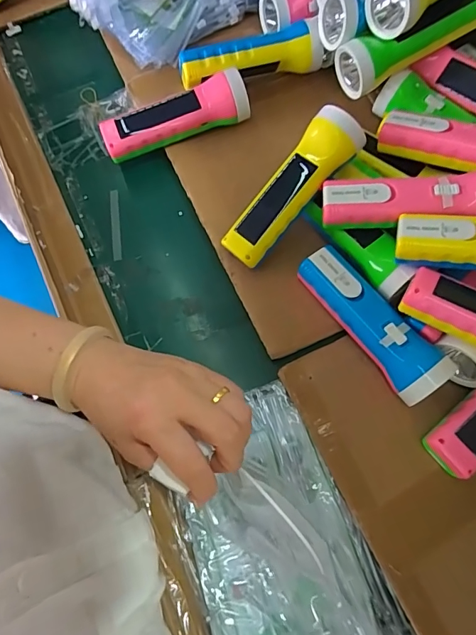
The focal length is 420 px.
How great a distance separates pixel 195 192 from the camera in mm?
462

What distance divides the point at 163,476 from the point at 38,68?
0.561 metres

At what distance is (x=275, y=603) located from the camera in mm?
345

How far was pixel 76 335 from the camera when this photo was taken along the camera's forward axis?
1.004ft

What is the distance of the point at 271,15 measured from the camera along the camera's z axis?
507 millimetres

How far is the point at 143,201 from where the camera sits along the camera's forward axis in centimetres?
47.9

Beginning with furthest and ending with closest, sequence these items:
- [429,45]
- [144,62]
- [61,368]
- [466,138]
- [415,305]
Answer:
[144,62], [429,45], [466,138], [415,305], [61,368]

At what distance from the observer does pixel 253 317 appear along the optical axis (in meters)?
0.415

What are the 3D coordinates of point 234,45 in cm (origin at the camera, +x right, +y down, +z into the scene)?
(-0.4, -30.0, 46.2)

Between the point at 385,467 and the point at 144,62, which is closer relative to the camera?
the point at 385,467

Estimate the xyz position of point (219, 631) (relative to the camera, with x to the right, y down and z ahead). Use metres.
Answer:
(-0.015, 0.254, 0.339)

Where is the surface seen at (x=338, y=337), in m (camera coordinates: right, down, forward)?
(0.098, 0.020, 0.409)

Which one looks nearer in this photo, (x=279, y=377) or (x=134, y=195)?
(x=279, y=377)

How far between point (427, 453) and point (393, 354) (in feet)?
0.313

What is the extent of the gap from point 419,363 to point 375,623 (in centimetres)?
21.7

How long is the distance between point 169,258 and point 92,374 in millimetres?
197

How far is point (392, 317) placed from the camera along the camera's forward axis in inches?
14.65

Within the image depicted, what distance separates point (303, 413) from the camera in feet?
1.276

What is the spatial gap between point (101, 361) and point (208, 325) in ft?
0.480

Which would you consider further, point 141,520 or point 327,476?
point 327,476

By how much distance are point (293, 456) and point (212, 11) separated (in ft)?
1.669

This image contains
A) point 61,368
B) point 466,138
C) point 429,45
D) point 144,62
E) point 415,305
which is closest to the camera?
point 61,368

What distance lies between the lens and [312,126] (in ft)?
1.290
